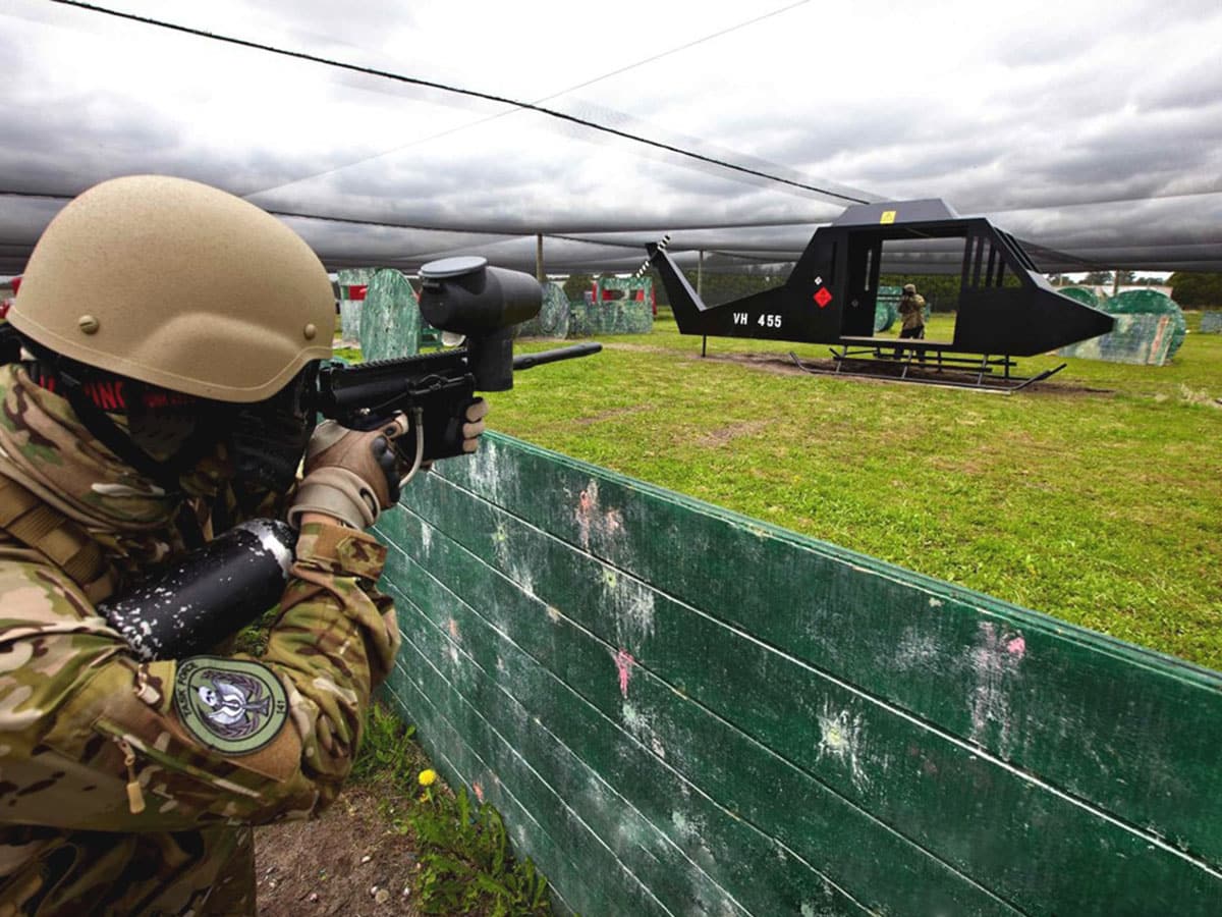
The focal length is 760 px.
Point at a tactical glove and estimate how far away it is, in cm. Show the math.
Position in the image: (348, 475)
Endpoints: (291, 525), (405, 423)
Size in the image = √((405 − 291)² + (525 − 423)²) = 153 px
Physical size ≈ 14.5 cm
Depth = focal length × physical size ÷ size in the image = 760 × 14.5 ÷ 153 = 72.0 cm
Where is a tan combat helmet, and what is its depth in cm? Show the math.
Position in the image: (177, 289)
Endpoints: (31, 261), (334, 322)
Size in the image = √((334 − 31)² + (322 − 261)²) = 309 px
Physical size ≈ 24.1 cm
Depth = focal length × physical size ÷ size in the image = 760 × 24.1 ÷ 309 = 59.3 cm
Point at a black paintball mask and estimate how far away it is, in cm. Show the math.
Position in the image: (185, 424)
Endpoints: (22, 363), (303, 453)
Size in the image = √((303 − 22)² + (453 − 363)²) = 295 px
Physical size ≈ 23.6 cm
Depth = focal length × physical size ÷ size in the image = 760 × 23.6 ÷ 295 = 60.8 cm
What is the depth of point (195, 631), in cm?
56.6
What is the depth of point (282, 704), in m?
0.536
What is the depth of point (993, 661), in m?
0.546
